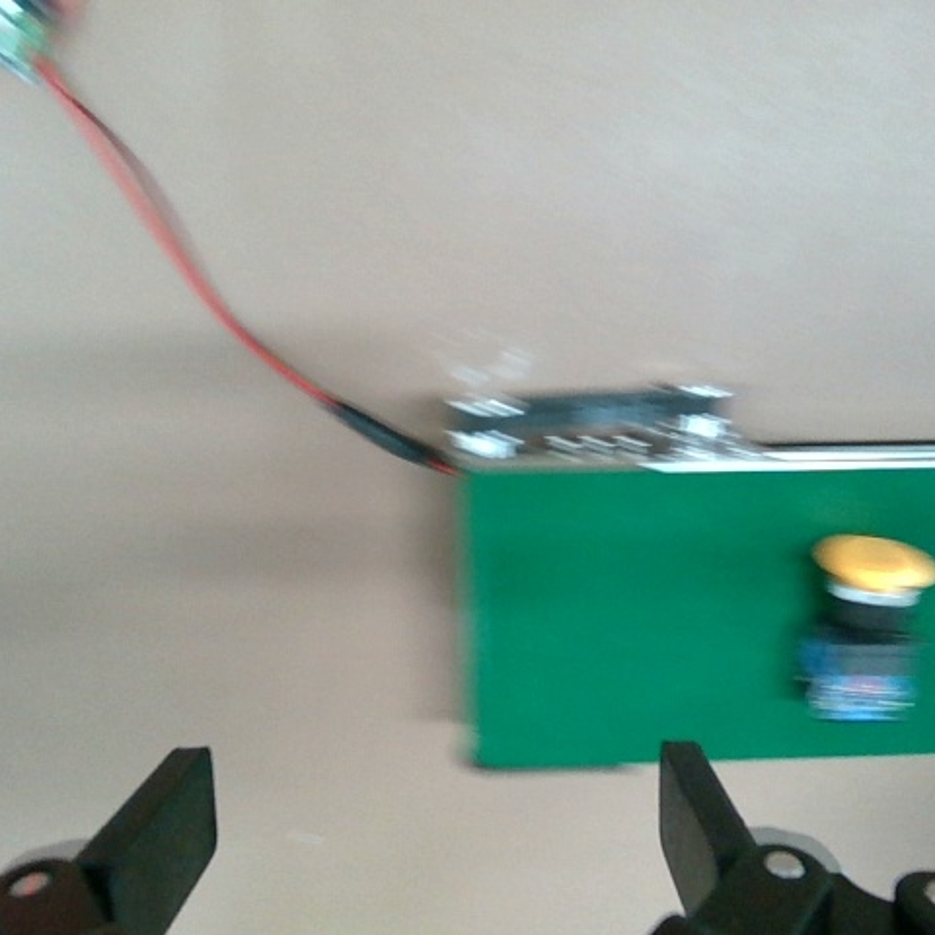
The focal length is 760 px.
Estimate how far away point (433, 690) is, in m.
0.427
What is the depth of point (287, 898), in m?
0.468
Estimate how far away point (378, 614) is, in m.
0.412
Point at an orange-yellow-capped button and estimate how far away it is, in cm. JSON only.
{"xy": [869, 563], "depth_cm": 32.3}
